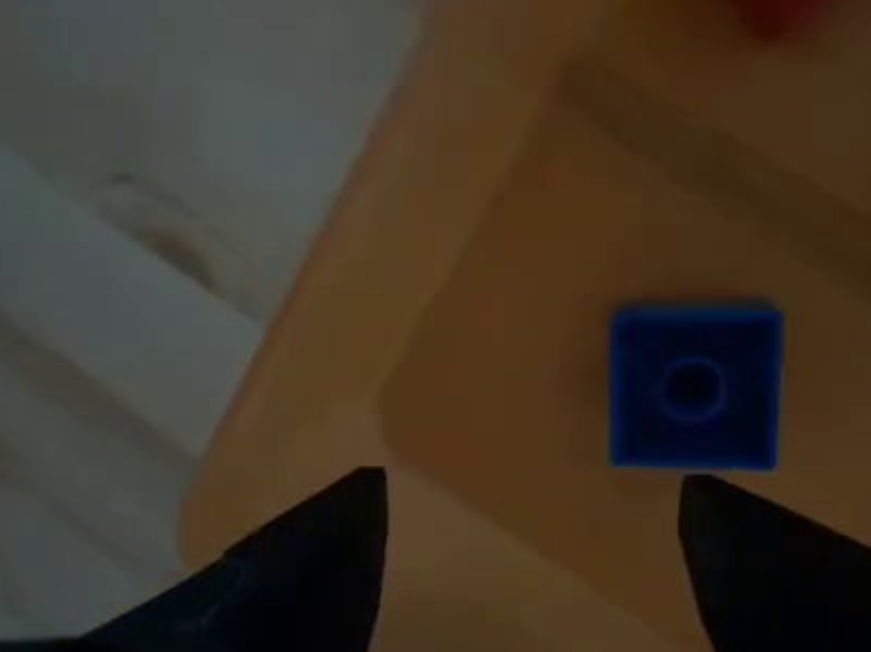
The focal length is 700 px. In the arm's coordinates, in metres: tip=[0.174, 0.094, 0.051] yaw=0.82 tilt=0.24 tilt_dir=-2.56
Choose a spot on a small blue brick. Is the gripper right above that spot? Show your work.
Small blue brick: at (692, 352)
Where the gripper would land: (579, 381)
Error right in the picture ≈ 0.023 m
Error up in the picture ≈ 0.013 m
Picture right, in the arm's axes = (cos(yaw), sin(yaw)) = (cos(0.82), sin(0.82)) = (0.682, 0.731)
Picture up, in the arm's axes = (-sin(yaw), cos(yaw)) = (-0.731, 0.682)
Move = error right · picture right + error up · picture up = 0.023 · (0.682, 0.731) + 0.013 · (-0.731, 0.682) = (0.006, 0.026) m
Goal = tip + move = (0.174, 0.094) + (0.006, 0.026) = (0.180, 0.120) m
Length of the move = √(0.006² + 0.026²) = 0.027 m
Lined up (within 0.02 m)? 0.027 ≥ 0.02, so no
